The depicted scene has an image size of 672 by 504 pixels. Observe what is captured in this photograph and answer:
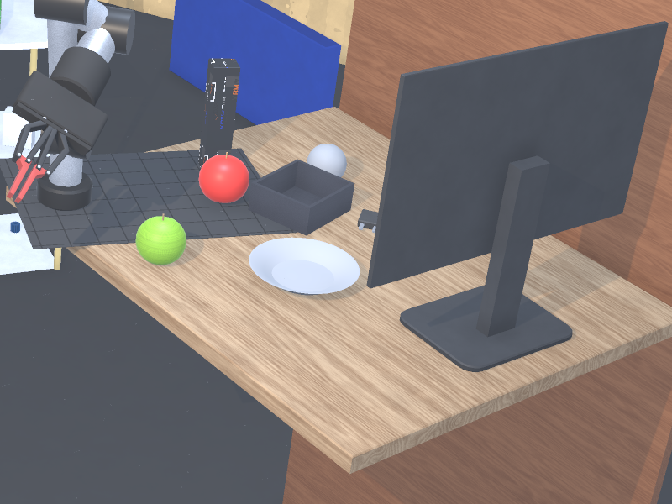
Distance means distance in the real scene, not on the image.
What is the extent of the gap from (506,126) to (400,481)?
3.778ft

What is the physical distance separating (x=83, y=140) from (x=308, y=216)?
1.412ft

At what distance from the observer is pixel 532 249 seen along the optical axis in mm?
2681

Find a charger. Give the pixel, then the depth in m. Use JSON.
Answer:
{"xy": [368, 220], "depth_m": 2.665}

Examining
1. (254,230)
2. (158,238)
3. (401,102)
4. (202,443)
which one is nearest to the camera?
(401,102)

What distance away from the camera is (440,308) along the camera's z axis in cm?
245.8

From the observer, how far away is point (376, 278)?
87.70 inches

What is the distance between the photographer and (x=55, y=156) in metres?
2.563

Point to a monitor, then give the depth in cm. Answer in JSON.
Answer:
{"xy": [507, 178], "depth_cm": 230.0}

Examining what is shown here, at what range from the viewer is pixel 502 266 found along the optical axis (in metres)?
2.349

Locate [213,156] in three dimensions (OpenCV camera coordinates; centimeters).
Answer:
(-19.5, -15.2, 266.5)

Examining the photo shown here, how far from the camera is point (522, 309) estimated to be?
97.93 inches

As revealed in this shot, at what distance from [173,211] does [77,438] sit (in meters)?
1.178

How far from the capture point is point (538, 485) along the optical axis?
9.618 ft

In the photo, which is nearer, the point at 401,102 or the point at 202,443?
the point at 401,102

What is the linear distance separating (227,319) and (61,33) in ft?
1.554

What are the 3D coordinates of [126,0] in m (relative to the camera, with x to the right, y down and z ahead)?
(-0.740, -0.888, 5.892)

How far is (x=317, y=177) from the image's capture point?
2724 mm

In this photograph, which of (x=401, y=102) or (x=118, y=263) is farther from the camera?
(x=118, y=263)
